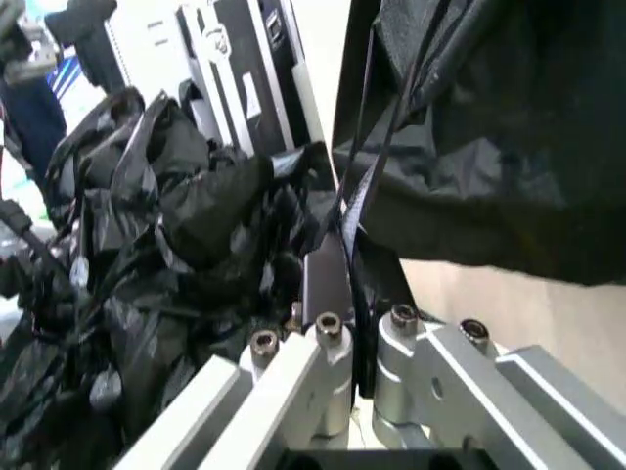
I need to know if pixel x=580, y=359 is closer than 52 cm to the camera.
Yes.

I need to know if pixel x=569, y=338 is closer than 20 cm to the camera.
No.

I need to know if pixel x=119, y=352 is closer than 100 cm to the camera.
Yes.

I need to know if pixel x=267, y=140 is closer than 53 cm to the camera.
No.

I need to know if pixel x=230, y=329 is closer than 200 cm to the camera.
Yes.

